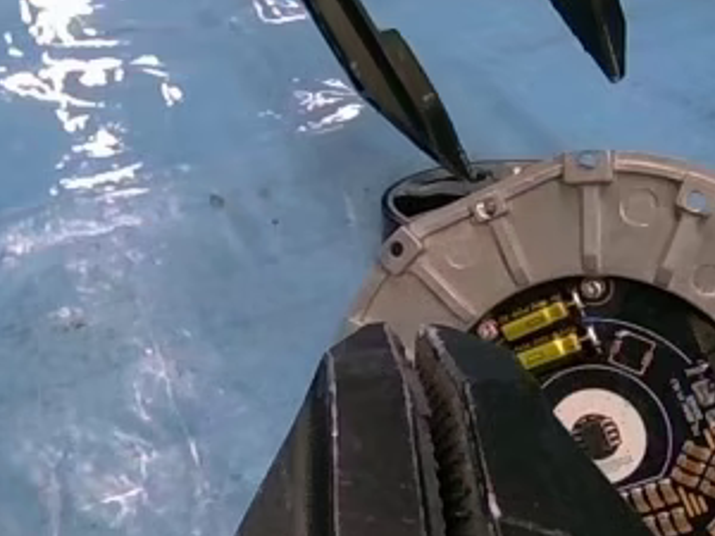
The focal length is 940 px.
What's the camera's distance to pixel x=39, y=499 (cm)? 23.7 centimetres, roughly.
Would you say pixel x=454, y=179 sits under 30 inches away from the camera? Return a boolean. true
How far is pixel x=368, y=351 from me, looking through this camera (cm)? The camera is 9.0 centimetres from pixel x=368, y=351.
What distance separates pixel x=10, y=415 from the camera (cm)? I'd estimate 26.0 centimetres.
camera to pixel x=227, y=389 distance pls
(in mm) Its depth is about 266 millimetres.
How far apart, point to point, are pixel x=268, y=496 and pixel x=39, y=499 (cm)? My estimate is 18.2 centimetres.
